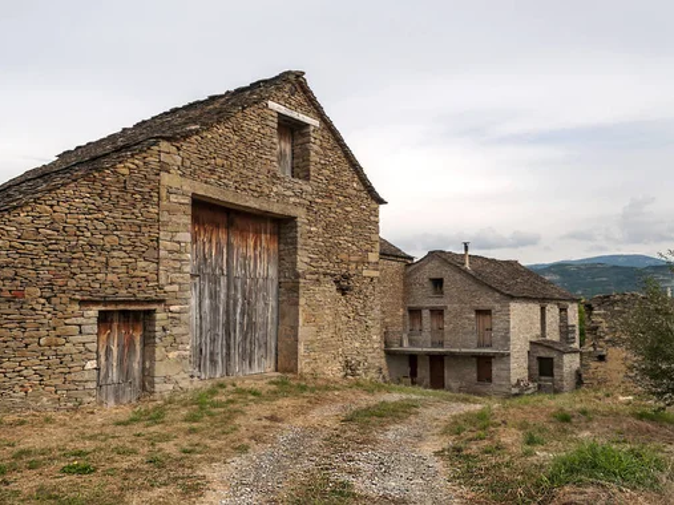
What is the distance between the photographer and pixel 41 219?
857 cm

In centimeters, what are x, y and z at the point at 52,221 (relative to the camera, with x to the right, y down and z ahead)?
(-445, -49, 868)

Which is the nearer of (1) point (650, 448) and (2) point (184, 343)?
(1) point (650, 448)

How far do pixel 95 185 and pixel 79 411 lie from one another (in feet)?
12.0

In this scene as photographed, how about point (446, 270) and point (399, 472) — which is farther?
point (446, 270)

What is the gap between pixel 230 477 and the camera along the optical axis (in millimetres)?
6136

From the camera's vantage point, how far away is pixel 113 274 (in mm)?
9423

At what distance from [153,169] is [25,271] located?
2.81 m

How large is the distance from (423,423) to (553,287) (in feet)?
81.5

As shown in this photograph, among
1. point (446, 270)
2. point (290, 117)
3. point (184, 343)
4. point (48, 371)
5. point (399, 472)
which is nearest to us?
point (399, 472)

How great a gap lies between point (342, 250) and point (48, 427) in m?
8.00

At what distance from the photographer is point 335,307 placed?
13888mm

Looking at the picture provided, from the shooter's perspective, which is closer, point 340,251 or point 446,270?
point 340,251

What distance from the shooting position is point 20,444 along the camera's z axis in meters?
7.07

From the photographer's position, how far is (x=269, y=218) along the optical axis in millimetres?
12897

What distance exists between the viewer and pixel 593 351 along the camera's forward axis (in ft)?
56.2

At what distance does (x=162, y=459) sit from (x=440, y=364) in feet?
80.4

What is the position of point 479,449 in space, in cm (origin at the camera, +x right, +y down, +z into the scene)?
(186, 259, 745)

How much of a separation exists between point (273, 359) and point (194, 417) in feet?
13.7

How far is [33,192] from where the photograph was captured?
29.3ft

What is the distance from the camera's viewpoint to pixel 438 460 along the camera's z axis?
7.14 meters

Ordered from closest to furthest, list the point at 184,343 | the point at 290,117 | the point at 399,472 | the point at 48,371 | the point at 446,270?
the point at 399,472 → the point at 48,371 → the point at 184,343 → the point at 290,117 → the point at 446,270

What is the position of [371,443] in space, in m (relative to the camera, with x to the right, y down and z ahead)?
(0.49, 2.70, 7.99)
